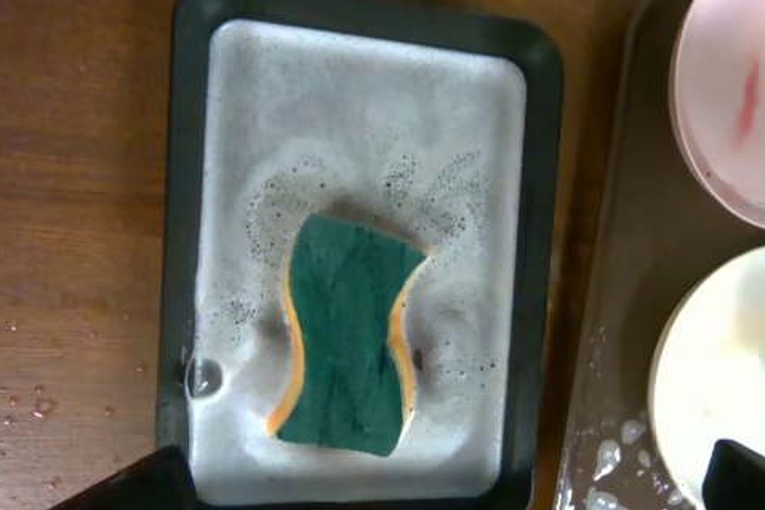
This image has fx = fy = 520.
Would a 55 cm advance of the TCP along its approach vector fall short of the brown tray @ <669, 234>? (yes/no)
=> no
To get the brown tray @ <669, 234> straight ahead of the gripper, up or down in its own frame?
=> down
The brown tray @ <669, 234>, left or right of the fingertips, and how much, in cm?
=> right 13.8 cm
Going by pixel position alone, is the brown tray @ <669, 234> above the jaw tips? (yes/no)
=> yes
